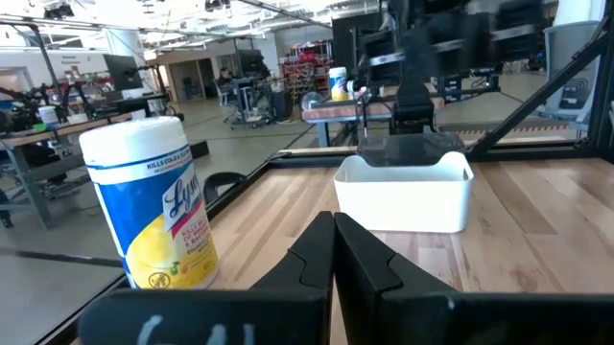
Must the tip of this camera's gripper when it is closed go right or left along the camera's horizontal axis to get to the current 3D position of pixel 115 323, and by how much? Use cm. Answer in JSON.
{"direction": "left", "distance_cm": 3.2}

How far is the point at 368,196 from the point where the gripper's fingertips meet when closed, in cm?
34.0

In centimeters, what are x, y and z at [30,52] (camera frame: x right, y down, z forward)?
(-322.8, -143.0, 356.3)

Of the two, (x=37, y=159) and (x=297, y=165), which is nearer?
(x=297, y=165)

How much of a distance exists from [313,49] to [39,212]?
387.8 cm

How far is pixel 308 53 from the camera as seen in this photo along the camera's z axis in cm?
471.7

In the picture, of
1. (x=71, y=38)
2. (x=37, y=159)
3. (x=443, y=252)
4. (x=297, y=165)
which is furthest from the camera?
(x=71, y=38)

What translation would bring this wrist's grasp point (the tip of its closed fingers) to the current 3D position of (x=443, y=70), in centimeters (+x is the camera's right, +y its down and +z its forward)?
(13.2, -13.1, 21.8)

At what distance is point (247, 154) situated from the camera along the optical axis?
12.198 feet

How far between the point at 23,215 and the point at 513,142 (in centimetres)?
430.8

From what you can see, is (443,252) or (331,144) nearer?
(443,252)

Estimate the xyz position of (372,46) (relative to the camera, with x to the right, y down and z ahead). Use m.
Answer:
(0.078, -0.158, 0.378)

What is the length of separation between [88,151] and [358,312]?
0.326 metres

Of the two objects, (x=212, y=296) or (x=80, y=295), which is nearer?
(x=212, y=296)

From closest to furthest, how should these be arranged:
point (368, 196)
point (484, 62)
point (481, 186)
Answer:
point (484, 62)
point (368, 196)
point (481, 186)

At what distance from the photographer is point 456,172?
501 millimetres

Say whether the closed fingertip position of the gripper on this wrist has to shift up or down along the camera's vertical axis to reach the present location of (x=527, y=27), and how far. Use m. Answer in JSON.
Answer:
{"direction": "up", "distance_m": 0.176}

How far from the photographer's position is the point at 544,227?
0.417m

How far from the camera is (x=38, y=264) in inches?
86.55

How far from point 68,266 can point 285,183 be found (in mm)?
2236

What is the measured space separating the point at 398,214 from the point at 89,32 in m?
5.299

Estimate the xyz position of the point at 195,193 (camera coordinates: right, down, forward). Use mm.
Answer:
(-137, 21, 372)

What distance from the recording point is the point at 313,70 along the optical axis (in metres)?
4.780

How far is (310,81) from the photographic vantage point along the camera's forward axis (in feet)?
15.797

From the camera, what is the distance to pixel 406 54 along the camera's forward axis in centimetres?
36.0

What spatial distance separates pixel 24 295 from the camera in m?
1.876

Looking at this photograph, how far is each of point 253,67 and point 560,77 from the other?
4.642 meters
